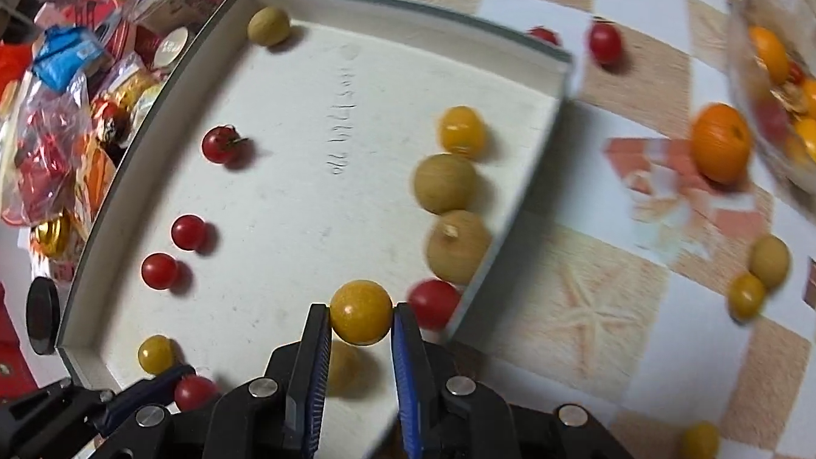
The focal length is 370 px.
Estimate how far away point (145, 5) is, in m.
0.425
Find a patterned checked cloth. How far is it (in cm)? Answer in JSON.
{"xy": [616, 321], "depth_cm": 12.8}
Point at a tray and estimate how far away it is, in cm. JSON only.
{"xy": [322, 211], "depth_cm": 17.9}
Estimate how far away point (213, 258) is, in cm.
19.6
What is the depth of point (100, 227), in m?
0.201
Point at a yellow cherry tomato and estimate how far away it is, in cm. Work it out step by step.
Position in the image: (359, 305)
Edge pixels: (361, 280), (361, 344)
Size in the image = 344 - 280 = 64 px
Physical size ≈ 2.1 cm
Distance = focal length * physical size / size in the image = 370 * 2.1 / 64 = 12.1 cm
